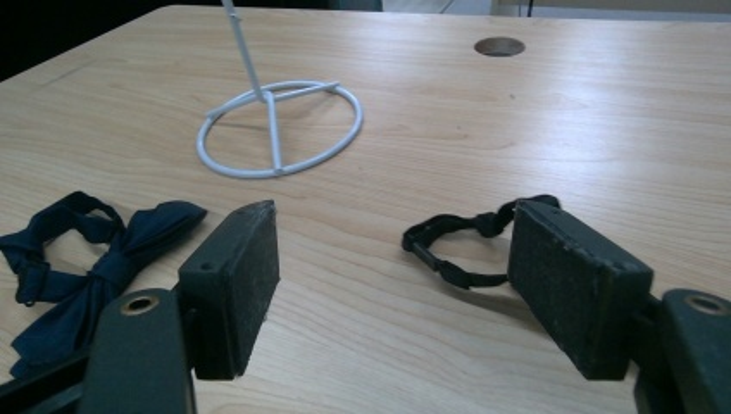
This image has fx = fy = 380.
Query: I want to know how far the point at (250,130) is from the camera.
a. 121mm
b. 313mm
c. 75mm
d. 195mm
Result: b
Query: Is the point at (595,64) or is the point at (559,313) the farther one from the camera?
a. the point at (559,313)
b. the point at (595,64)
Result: b
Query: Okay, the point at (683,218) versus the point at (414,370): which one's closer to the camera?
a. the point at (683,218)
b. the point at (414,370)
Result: b
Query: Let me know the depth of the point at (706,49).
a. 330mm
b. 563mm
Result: a
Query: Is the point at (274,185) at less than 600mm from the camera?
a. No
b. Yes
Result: b
